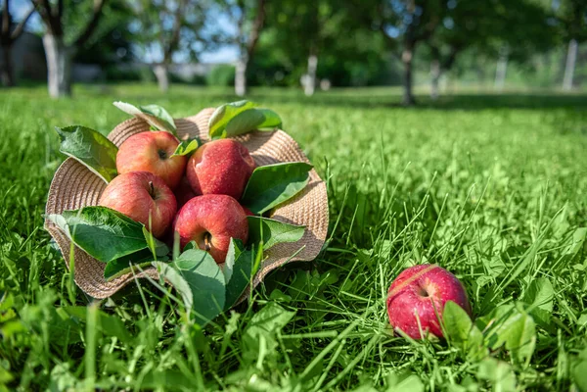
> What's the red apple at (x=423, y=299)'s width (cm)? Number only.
7.0
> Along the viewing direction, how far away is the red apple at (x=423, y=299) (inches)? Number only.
20.3
